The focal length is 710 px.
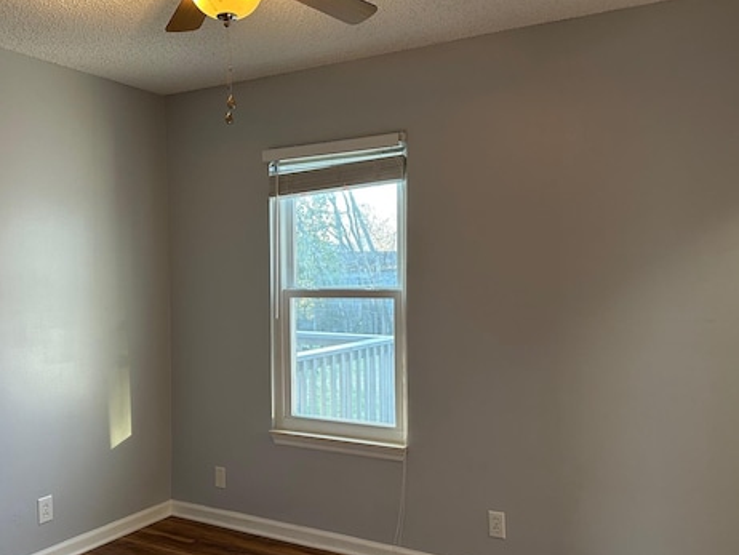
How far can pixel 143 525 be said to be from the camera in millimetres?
3773

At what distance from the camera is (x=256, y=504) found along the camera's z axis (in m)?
3.71

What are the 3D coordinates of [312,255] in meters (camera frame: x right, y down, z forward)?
(-0.29, -0.11, 3.62)

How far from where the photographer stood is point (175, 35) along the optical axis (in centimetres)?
299

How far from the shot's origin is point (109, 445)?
3.60 metres

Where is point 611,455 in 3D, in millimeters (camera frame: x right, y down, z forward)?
(969, 715, 2884)

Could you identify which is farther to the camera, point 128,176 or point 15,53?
point 128,176

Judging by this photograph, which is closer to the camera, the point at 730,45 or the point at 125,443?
the point at 730,45

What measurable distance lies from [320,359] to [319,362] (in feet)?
0.06

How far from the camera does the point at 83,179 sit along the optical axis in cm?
349

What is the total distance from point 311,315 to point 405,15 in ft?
4.96

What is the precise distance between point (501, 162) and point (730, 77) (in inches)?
34.7

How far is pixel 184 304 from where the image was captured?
394 centimetres

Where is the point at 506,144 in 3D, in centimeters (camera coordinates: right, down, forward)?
(58, -57, 311)

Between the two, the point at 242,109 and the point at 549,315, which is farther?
the point at 242,109

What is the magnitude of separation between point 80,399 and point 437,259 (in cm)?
190

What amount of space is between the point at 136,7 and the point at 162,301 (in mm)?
1747

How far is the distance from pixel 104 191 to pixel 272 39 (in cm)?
123

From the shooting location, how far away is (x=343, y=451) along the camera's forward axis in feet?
11.3

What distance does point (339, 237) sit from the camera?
11.6ft

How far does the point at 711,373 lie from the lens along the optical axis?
8.97 ft
